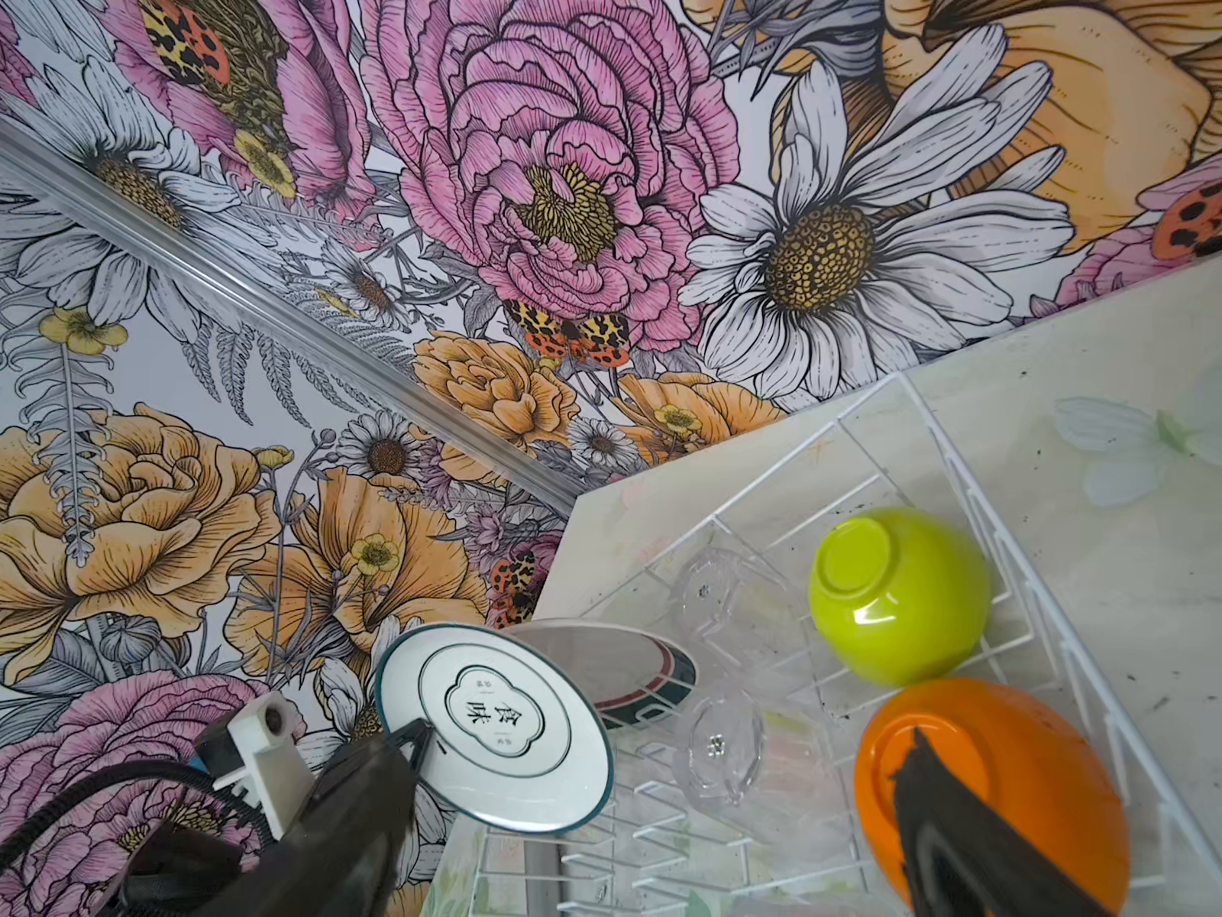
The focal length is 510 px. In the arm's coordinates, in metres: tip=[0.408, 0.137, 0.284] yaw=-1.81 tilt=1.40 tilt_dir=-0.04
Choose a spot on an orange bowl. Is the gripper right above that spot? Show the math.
Orange bowl: at (998, 737)
Where the gripper would land: below the image
Gap right in the image ≈ 0.011 m
Gap up in the image ≈ 0.061 m
Image right, in the arm's axes = (cos(yaw), sin(yaw)) = (cos(-1.81), sin(-1.81)) = (-0.237, -0.972)
Image up, in the arm's axes = (-sin(yaw), cos(yaw)) = (0.972, -0.237)
Move = gap right · image right + gap up · image up = 0.011 · (-0.237, -0.972) + 0.061 · (0.972, -0.237) = (0.057, -0.025) m
New position = tip + move = (0.408, 0.137) + (0.057, -0.025) = (0.465, 0.112) m
Distance to move = √(0.057² + (-0.025)²) = 0.062 m
Lined up (within 0.02 m)? 0.062 ≥ 0.02, so no
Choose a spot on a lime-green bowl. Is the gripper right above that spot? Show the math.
Lime-green bowl: at (902, 571)
Where the gripper would land: below the image
Gap right in the image ≈ 0.004 m
Gap up in the image ≈ 0.148 m
Image right, in the arm's axes = (cos(yaw), sin(yaw)) = (cos(-1.81), sin(-1.81)) = (-0.237, -0.972)
Image up, in the arm's axes = (-sin(yaw), cos(yaw)) = (0.972, -0.237)
Move = gap right · image right + gap up · image up = 0.004 · (-0.237, -0.972) + 0.148 · (0.972, -0.237) = (0.143, -0.039) m
New position = tip + move = (0.408, 0.137) + (0.143, -0.039) = (0.551, 0.098) m
Distance to move = √(0.143² + (-0.039)²) = 0.148 m
Lined up (within 0.02 m)? 0.148 ≥ 0.02, so no
